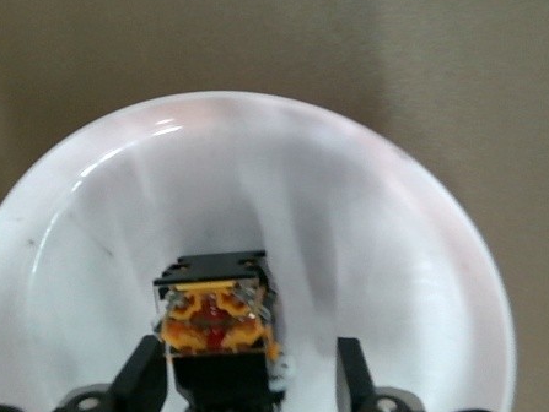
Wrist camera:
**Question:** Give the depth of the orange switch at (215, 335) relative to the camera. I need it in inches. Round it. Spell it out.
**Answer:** six inches

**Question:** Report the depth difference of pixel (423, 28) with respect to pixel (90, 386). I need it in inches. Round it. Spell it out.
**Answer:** one inch

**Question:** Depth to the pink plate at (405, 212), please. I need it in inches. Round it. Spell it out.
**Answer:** six inches

